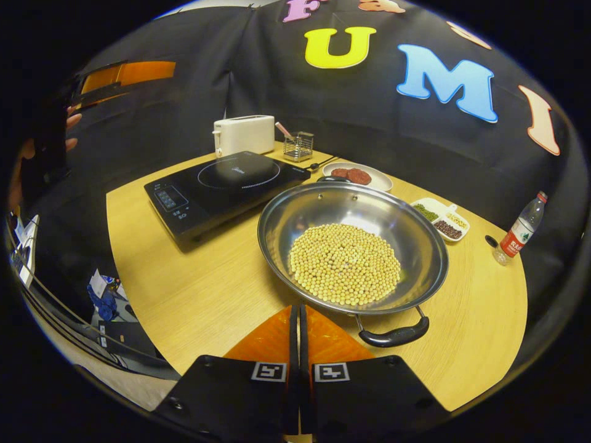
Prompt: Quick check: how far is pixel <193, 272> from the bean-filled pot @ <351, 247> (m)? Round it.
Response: About 0.25 meters, straight-line.

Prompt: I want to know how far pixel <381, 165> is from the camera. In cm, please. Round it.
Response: I'd estimate 67 centimeters.

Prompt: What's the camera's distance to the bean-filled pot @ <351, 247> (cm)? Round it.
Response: Roughly 30 centimeters.

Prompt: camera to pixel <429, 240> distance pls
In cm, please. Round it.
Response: Close to 25 centimeters.

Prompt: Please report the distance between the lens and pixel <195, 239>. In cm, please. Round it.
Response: The depth is 31 centimeters.

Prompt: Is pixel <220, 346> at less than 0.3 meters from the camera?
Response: Yes

